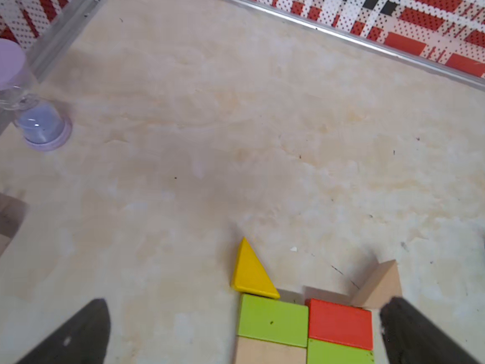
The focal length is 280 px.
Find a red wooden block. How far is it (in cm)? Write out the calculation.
Position in the image: (340, 324)
Edges: (309, 317), (372, 331)
Apparent span = sqrt((372 - 309)^2 + (331 - 317)^2) = 65 px
True span: about 5.9 cm
Depth = focal length * true span / apparent span = 280 * 5.9 / 65 = 25.4 cm
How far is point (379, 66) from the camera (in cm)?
43.1
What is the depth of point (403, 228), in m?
0.32
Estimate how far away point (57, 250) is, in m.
0.25
